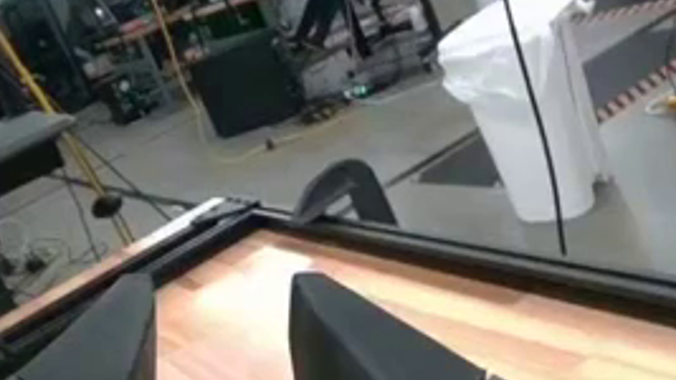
Input: Compute the depth of the spot at pixel <264, 74> in camera coordinates. I need it in metres. Roughly is fine.
Output: ~5.2 metres
Input: What's the camera's distance to the spot at pixel <416, 186> in metres? Roughly is fine.
Output: ~3.4 metres
Input: Looking at this photo, what's the depth of the spot at pixel <221, 325> in metres? Roughly is fine.
Output: ~0.7 metres
Input: What distance separates the spot at pixel <497, 110> from the camera in metres? Roughly is fine.
Output: ~2.7 metres
Input: Please compute the straight-line distance between the spot at pixel <497, 110> and the spot at pixel <416, 186>. I need it in metres. Roughly is fine.
Output: ~0.8 metres
Input: Determine whether the spot at pixel <244, 279> is positioned farther from the camera than the spot at pixel <555, 368>. Reply YES or NO.
Output: YES
